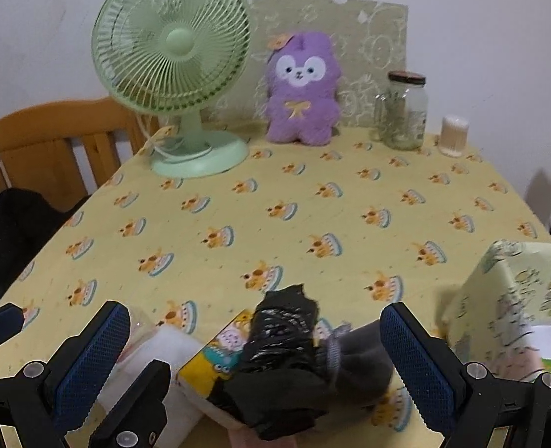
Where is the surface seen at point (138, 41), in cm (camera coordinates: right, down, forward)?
(-16.2, -22.1, 29.4)

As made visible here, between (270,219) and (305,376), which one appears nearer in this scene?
(305,376)

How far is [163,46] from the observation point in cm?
30.2

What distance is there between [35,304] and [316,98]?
1.705ft

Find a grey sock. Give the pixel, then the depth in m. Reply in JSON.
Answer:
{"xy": [361, 364], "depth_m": 0.172}

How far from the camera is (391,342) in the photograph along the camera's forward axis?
101 millimetres

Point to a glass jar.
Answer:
(403, 111)

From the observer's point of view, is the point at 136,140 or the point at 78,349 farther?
the point at 136,140

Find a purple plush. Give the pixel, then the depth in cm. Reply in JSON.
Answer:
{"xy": [301, 92], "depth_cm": 49.9}

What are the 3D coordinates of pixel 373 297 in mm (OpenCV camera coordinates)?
(89, 67, 261)

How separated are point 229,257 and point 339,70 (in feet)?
1.369

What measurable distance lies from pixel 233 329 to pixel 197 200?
0.246m

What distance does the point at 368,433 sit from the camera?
0.163m

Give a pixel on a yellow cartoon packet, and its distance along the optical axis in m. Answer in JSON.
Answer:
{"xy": [217, 350], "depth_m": 0.177}

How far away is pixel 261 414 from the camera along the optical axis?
0.128 metres

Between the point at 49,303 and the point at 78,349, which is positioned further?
the point at 49,303

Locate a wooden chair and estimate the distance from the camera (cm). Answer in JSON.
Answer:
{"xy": [48, 146], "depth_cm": 68.7}

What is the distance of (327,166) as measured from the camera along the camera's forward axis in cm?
47.2

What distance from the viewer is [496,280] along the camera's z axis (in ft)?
0.489

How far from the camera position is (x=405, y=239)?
32.3 cm

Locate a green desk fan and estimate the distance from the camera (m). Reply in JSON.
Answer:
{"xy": [172, 72], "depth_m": 0.328}

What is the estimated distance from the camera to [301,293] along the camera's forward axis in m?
0.207

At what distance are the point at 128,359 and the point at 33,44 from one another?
0.870 metres
